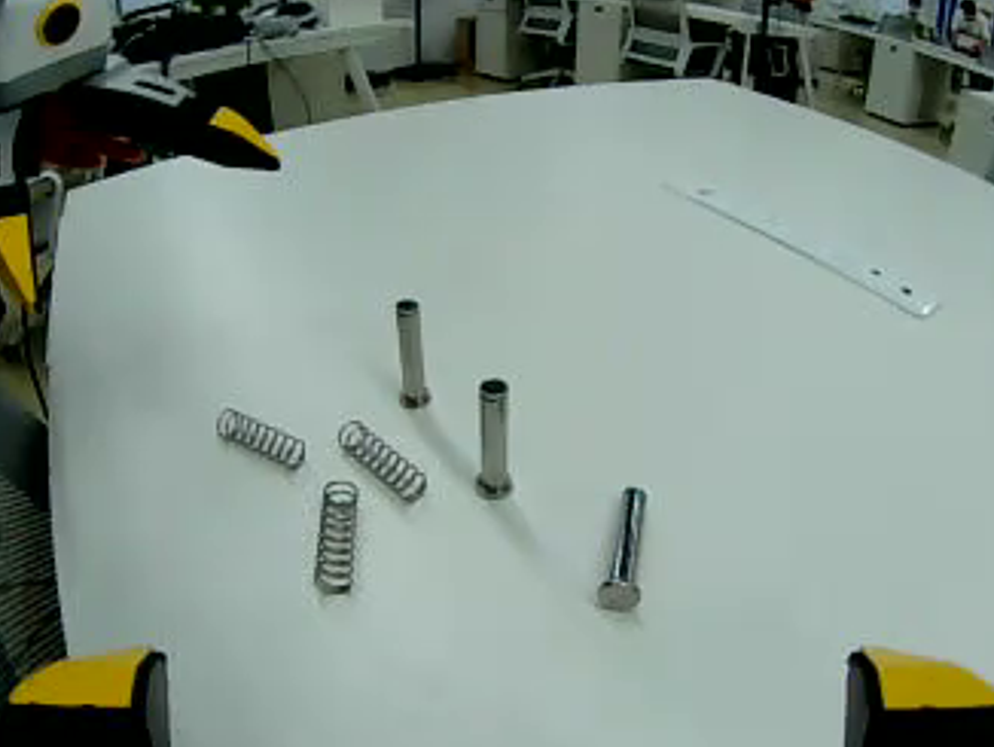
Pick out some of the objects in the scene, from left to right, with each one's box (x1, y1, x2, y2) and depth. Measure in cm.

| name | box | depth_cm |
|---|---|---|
| white desk | [165, 18, 412, 110] | 205.6 |
| metal spring | [216, 409, 305, 470] | 30.7 |
| metal spring | [314, 482, 360, 595] | 26.7 |
| metal spring | [338, 421, 427, 503] | 29.5 |
| silver metal pin | [396, 299, 430, 409] | 33.4 |
| silver metal pin | [476, 378, 512, 500] | 28.3 |
| silver metal pin | [595, 488, 646, 613] | 23.2 |
| white metal strip | [668, 183, 939, 317] | 45.5 |

